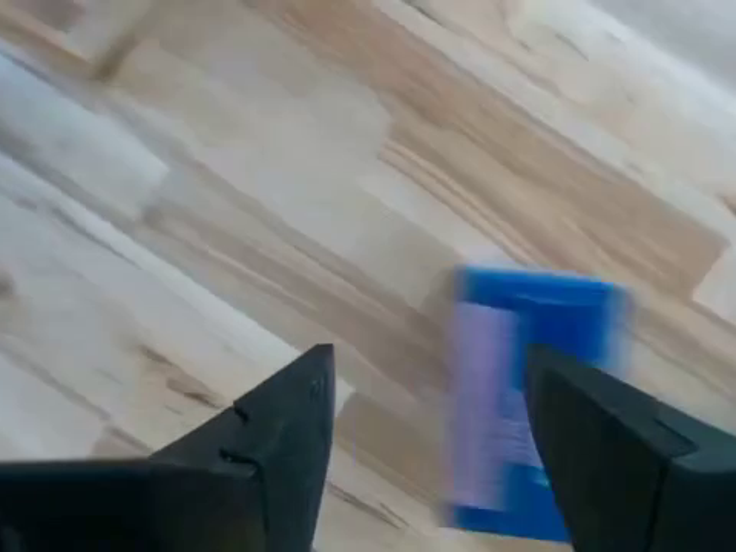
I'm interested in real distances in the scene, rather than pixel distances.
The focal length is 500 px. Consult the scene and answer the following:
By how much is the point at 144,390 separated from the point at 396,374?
13.7cm

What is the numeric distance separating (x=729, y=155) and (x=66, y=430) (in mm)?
373

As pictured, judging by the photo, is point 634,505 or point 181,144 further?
point 181,144

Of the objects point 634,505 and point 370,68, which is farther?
point 370,68

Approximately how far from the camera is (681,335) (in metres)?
0.238

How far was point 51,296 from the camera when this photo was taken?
275 mm

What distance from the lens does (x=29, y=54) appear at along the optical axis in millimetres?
267

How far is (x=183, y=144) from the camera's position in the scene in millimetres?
261

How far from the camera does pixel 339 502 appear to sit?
26.5 cm

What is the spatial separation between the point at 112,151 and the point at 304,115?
4.11 inches

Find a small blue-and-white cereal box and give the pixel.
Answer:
[485, 396]

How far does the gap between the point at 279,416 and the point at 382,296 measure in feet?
0.612

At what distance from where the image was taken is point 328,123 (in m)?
0.252

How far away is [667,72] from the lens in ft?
0.755

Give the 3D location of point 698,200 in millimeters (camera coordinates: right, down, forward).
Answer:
(161, -37, 233)

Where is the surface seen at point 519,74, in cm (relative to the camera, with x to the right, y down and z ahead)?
(7.4, -9.9, 23.9)

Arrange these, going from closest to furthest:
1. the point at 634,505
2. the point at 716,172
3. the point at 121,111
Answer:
the point at 634,505, the point at 716,172, the point at 121,111

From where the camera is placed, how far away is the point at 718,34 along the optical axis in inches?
8.91
